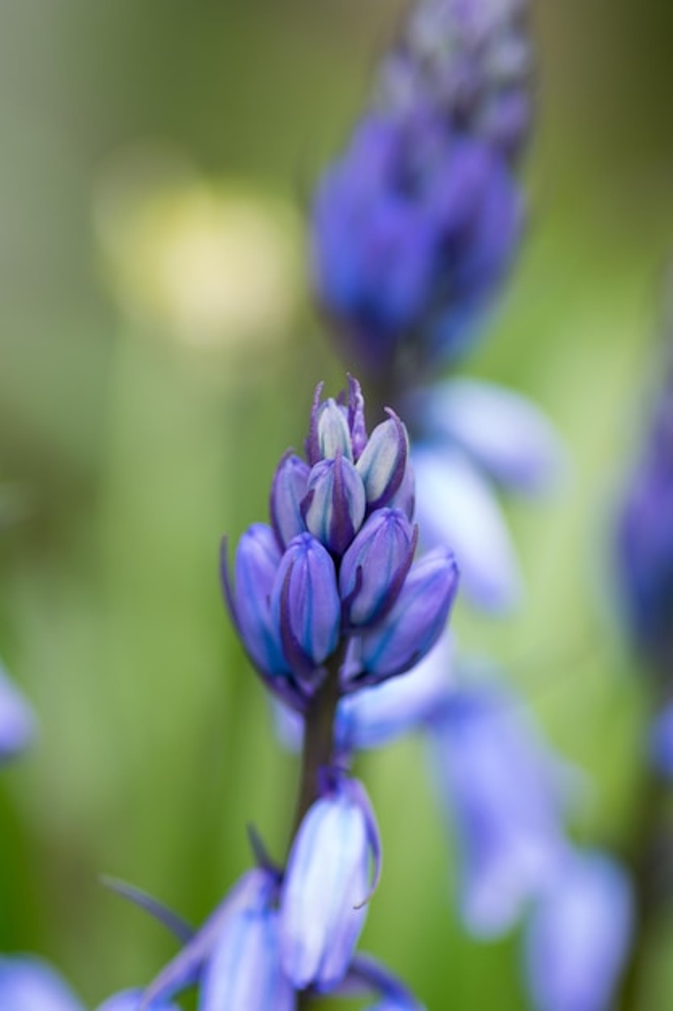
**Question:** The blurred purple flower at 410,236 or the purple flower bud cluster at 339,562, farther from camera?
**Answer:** The blurred purple flower.

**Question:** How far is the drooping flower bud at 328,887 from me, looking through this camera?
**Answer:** 187 mm.

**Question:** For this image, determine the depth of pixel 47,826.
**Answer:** 310 mm.

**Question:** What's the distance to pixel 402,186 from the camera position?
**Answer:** 272 mm.

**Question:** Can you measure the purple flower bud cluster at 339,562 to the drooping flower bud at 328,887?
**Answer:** 27 mm.

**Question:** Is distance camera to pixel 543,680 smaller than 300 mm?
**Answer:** No.

